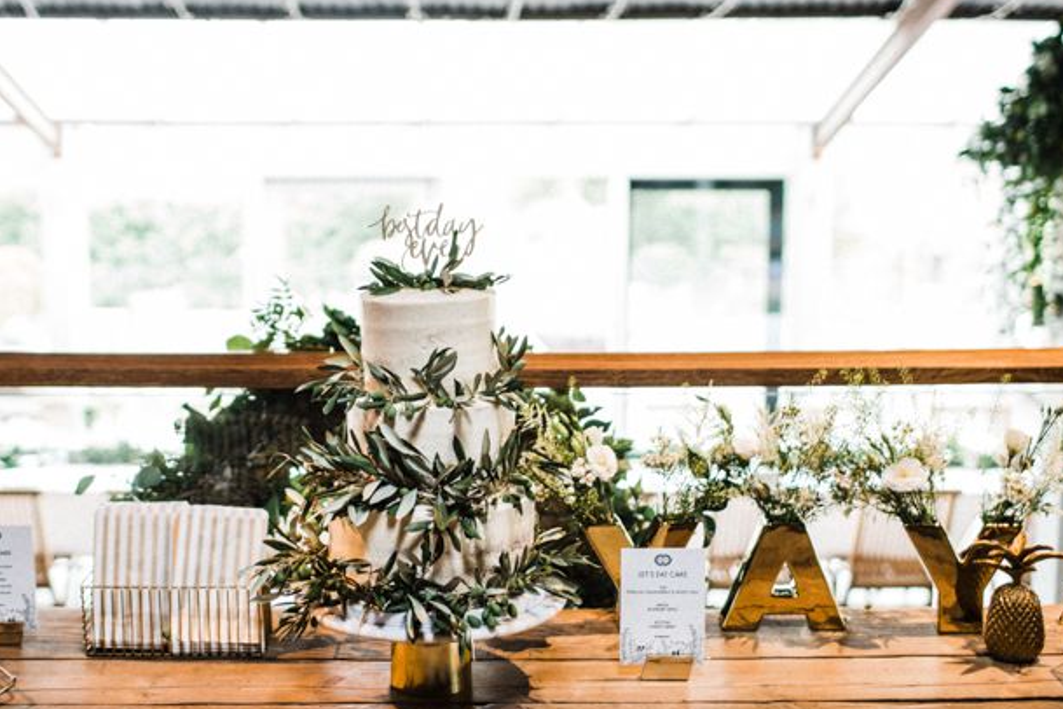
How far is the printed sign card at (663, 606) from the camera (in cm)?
166.2
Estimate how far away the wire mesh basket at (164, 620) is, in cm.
166.5
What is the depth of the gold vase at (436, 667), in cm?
154.1
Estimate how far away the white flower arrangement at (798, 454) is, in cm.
176.7
